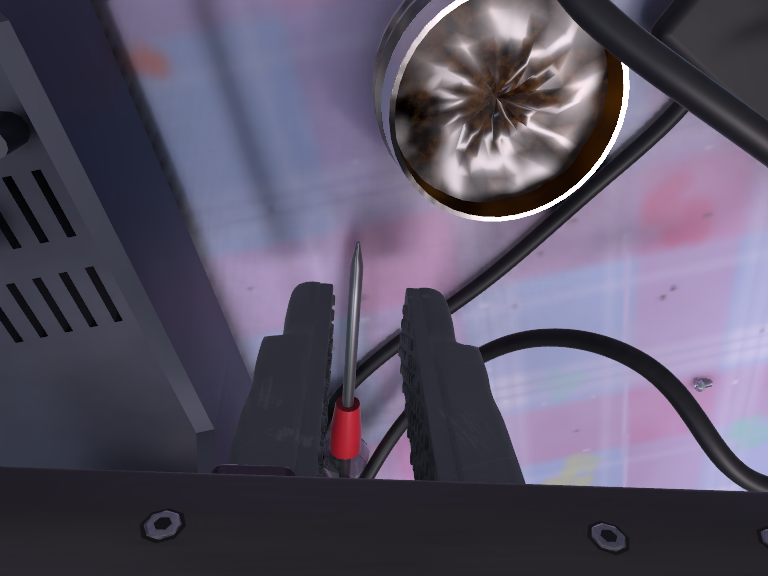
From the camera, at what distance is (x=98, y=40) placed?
0.460ft

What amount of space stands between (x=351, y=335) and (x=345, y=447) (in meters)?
0.05

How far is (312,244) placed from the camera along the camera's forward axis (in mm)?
186

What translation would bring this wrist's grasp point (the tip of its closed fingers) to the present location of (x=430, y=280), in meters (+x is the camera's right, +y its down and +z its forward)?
(0.020, -0.010, 0.033)

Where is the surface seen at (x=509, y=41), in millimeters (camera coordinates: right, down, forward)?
(28, -55, 136)

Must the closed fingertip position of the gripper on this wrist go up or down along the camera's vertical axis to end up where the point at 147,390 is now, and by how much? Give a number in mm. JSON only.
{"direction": "down", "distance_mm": 26}

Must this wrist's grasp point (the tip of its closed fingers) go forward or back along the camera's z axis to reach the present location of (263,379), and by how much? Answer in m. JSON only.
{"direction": "back", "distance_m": 0.048}

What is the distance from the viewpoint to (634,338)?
219 millimetres

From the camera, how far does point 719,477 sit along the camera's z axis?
270 mm

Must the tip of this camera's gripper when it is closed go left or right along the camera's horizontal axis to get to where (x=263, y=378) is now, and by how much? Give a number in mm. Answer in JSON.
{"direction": "left", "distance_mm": 19}

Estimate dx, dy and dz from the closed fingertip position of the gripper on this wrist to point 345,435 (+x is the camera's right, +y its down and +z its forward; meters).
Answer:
(-0.009, 0.043, 0.048)

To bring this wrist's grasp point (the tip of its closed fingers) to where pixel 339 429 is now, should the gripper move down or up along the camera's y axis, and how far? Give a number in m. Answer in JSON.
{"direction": "down", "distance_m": 0.041}

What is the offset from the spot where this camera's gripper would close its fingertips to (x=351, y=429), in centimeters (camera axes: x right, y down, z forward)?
(-0.7, 4.1, 4.7)

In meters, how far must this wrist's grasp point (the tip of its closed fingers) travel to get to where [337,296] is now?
0.04

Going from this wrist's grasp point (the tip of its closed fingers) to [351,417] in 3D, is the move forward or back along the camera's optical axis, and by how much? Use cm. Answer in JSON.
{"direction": "forward", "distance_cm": 4.5}

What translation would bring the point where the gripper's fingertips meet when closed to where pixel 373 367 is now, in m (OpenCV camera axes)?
(0.001, 0.019, 0.045)

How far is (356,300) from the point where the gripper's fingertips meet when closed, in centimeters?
2.2

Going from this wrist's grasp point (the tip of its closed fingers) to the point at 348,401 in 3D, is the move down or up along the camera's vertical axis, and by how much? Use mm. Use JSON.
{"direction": "down", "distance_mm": 31}
